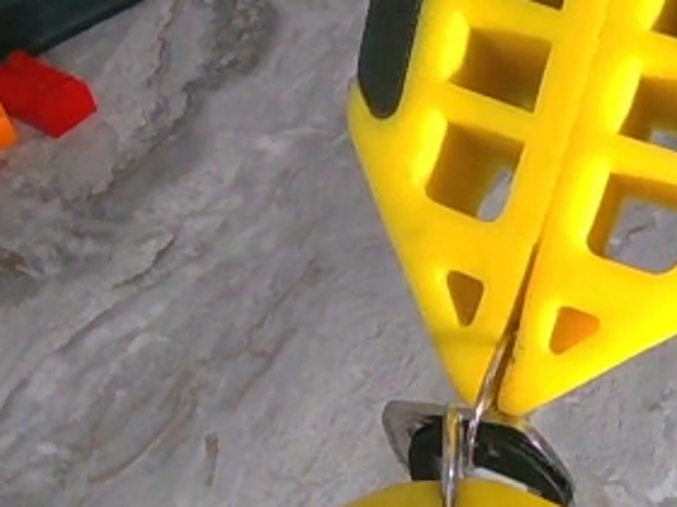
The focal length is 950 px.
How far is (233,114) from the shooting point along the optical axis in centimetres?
54.7

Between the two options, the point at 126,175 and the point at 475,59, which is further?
the point at 126,175

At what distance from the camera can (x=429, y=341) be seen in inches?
16.50

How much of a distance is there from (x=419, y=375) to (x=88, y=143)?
0.829ft

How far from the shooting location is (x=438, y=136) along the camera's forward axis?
0.10 meters

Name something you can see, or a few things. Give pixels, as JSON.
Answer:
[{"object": "keys", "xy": [424, 445]}]

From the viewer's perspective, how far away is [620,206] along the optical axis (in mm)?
102

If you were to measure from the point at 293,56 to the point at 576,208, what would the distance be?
49.7 cm

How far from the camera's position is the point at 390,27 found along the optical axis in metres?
0.10

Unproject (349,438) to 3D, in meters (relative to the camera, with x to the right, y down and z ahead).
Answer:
(0.005, 0.075, 0.394)

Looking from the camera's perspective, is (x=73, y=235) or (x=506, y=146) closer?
(x=506, y=146)

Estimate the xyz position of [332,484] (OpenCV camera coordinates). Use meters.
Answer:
(-0.001, 0.090, 0.381)

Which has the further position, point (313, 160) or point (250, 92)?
point (250, 92)

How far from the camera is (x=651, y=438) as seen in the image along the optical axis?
0.37 meters

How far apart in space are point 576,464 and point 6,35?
43.6cm

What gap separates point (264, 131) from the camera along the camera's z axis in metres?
0.53

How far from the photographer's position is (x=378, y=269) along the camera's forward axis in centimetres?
45.2

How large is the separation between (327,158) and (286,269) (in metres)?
0.08
